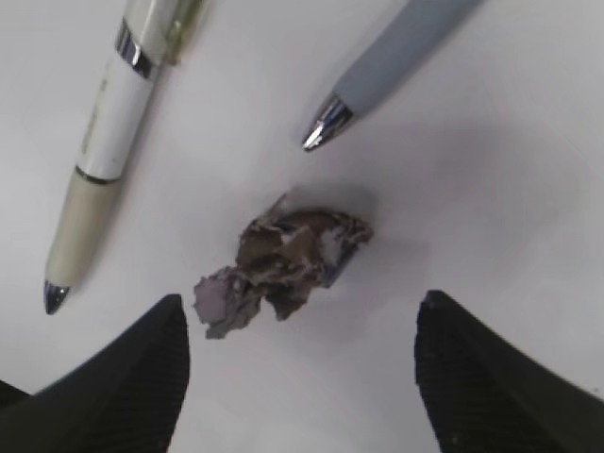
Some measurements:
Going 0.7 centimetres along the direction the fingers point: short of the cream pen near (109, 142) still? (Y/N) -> Y
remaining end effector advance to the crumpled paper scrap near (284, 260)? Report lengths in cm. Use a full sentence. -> The approach depth from the fingertips to the crumpled paper scrap near (284, 260) is about 0.5 centimetres.
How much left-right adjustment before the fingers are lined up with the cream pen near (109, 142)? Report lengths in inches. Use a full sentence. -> To line the gripper up with the cream pen near (109, 142), it needs to move 1.9 inches to the left.
